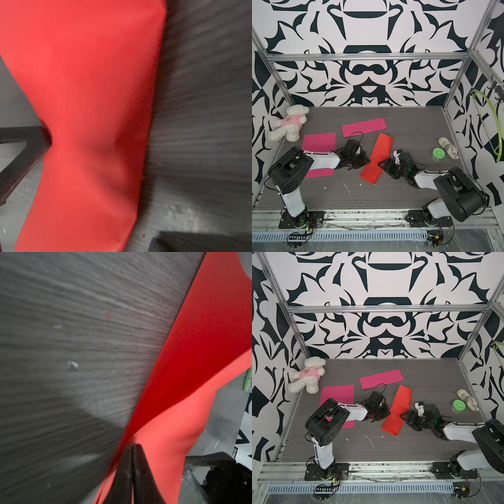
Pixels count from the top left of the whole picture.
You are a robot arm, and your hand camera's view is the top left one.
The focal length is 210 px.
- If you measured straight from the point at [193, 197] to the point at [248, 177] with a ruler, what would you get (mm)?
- 21 mm.
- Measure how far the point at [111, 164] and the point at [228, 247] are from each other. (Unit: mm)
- 55 mm.
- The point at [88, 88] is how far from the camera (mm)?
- 100 mm.
